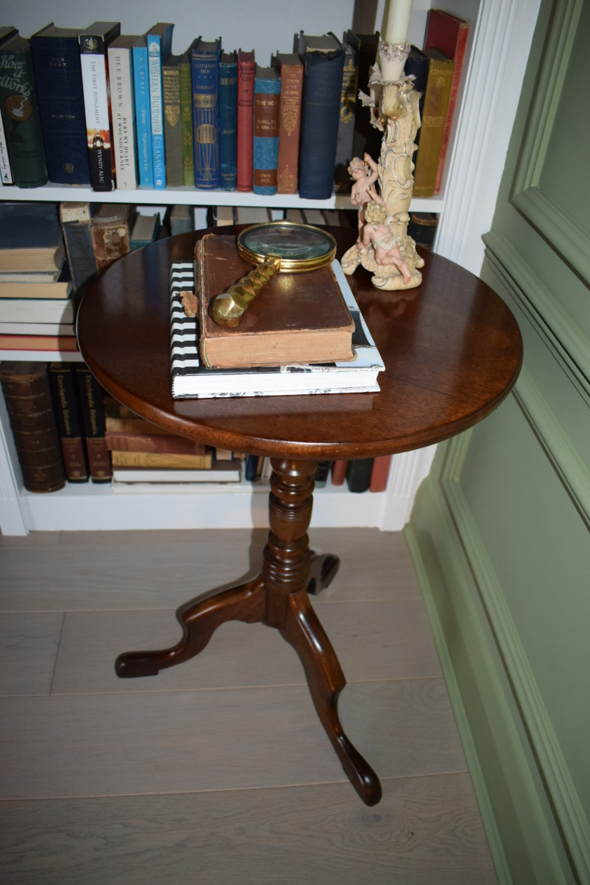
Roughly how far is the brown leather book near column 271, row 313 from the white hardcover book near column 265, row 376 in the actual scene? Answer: Straight line: 6.9 cm.
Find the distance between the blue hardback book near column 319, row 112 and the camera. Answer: The blue hardback book near column 319, row 112 sits about 124.3 cm away.
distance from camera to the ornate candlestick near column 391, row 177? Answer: About 108.1 cm from the camera.
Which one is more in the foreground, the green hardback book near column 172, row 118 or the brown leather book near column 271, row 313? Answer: The brown leather book sits closer.
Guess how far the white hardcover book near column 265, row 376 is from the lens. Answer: 96.1 cm.
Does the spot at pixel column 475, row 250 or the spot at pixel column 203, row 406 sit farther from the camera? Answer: The spot at pixel column 475, row 250.
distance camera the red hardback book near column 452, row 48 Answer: 123.1 cm.
